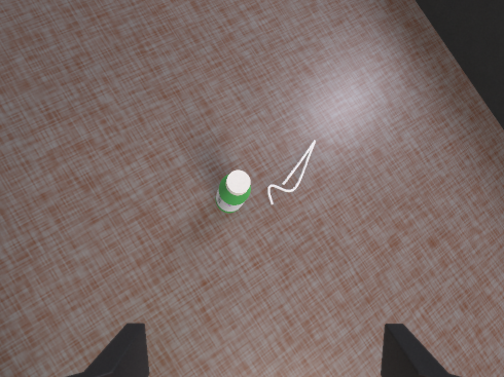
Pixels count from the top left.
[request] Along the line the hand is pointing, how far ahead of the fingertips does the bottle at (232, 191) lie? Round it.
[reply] 11 inches
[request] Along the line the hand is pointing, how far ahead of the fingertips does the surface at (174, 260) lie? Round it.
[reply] 14 inches
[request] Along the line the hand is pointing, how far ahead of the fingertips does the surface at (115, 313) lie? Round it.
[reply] 12 inches
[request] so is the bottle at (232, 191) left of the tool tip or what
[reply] Yep
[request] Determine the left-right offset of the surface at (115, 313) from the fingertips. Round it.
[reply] Left 8 inches
